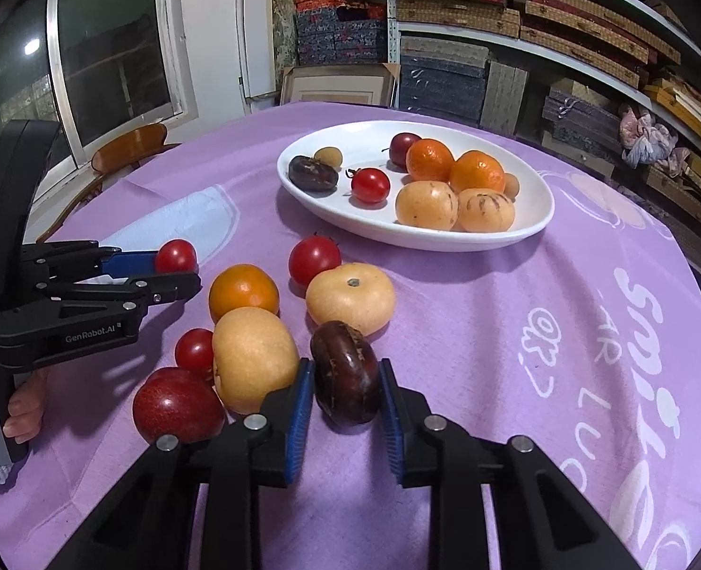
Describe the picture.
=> Two black grippers hold small fruits over a table with a purple cloth, where more fruits lie loose and on a white oval plate, with shelves of stacked items behind.
For this image, is the dark purple fruit seen at <346, 373> less than 0.04 metres away from the camera?
=> Nope.
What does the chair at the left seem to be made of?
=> The chair seems to be made of wood.
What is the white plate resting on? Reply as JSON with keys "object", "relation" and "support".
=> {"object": "white plate", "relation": "on", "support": "purple tablecloth"}
Estimate how far from the lens the purple-clothed counter seen at <514, 316> is. I need it in metres. Digits only.
=> 0.16
